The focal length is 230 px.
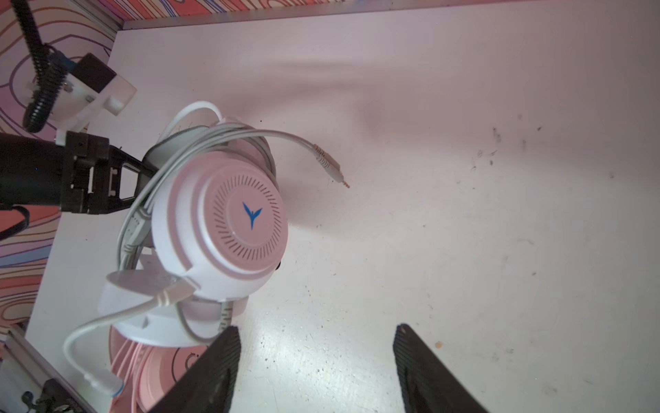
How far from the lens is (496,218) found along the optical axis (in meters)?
0.247

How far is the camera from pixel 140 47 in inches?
20.66

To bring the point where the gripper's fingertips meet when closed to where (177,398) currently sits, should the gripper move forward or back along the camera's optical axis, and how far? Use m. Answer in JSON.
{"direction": "back", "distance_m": 0.035}

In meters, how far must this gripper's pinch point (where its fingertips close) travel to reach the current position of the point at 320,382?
0.247

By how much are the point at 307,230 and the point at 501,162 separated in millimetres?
238

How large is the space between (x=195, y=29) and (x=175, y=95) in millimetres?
132

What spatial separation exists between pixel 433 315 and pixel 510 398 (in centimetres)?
9.0

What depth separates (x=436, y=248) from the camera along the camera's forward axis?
26.3 centimetres

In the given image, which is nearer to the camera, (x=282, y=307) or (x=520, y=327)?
(x=520, y=327)

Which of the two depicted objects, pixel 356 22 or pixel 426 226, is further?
pixel 356 22

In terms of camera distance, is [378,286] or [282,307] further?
[282,307]

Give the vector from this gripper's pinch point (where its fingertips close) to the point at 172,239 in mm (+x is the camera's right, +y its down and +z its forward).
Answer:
(-82, -32, 38)

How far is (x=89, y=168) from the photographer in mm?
217

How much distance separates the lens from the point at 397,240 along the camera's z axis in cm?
27.8

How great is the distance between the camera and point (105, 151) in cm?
22.0

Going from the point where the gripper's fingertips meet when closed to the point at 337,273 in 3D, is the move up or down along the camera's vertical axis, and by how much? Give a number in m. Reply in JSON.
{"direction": "down", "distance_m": 0.032}

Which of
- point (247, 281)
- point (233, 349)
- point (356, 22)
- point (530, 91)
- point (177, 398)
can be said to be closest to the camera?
point (177, 398)

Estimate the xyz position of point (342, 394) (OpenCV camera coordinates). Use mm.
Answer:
(30, 212, 276)

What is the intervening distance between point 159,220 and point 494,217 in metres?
0.304

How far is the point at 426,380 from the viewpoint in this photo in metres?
0.070

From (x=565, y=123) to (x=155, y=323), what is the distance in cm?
39.5

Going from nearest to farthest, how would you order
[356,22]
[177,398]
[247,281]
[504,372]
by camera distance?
1. [177,398]
2. [247,281]
3. [504,372]
4. [356,22]

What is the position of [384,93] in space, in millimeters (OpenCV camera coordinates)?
(90, -141, 310)

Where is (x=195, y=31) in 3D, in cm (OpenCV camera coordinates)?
(-24.4, -32.7, 46.5)

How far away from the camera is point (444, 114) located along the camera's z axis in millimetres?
280

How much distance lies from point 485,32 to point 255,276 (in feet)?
1.188

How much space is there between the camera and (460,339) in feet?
0.798
